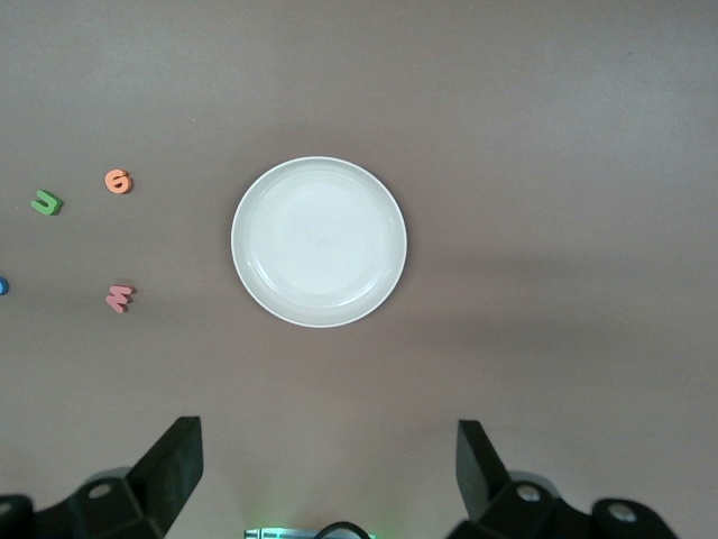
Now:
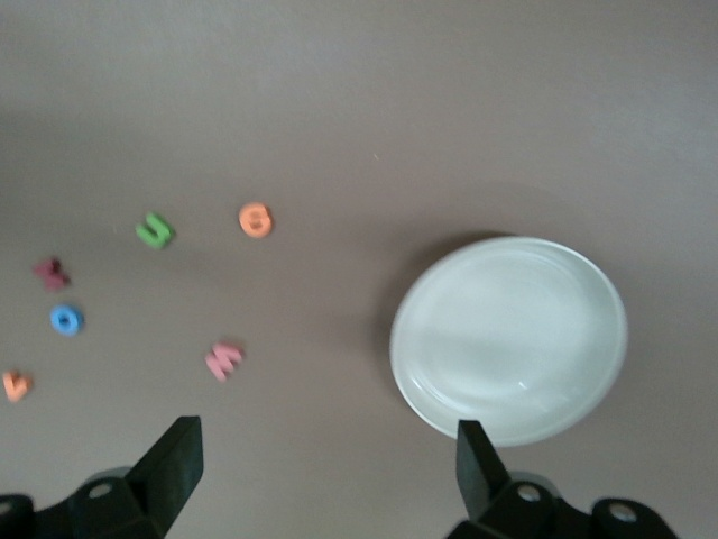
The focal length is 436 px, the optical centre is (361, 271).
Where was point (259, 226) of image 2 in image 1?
[122, 186]
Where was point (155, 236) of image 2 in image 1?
[47, 206]
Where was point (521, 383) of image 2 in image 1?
[348, 276]
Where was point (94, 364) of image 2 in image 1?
[23, 319]
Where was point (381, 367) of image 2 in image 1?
[240, 282]
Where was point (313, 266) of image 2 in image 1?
[169, 210]
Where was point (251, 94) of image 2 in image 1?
[94, 89]
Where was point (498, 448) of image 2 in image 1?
[348, 335]
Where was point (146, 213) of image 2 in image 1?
[36, 191]
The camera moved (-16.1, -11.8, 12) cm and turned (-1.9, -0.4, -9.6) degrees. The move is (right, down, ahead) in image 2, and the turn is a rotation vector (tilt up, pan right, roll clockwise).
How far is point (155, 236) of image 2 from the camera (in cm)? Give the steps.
In image 1: (47, 206)
Lens distortion: small
Without the rotation = (47, 206) rotated by (1.9, 0.4, 9.6) degrees = (66, 140)
Disparity in y = 140 - 236 = -96 px
Pixels from centre = 140 - 271 = -131 px
Depth = (focal length · move down - pixels from centre · move ahead) / disparity = (436 · (-11.8) - (-131) · 12) / (-96) = (-5144.8 - (-1572)) / (-96) = -3572.8 / (-96) = 37.2 cm
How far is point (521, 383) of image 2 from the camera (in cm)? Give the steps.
In image 1: (348, 276)
Lens distortion: small
Without the rotation = (348, 276) rotated by (1.9, 0.4, 9.6) degrees = (352, 260)
Disparity in x = 352 - 521 = -169 px
Pixels from centre = 352 - 361 = -9 px
Depth = (focal length · move right - pixels from centre · move ahead) / disparity = (436 · (-16.1) - (-9) · 12) / (-169) = (-7019.6 - (-108)) / (-169) = -6911.6 / (-169) = 40.9 cm
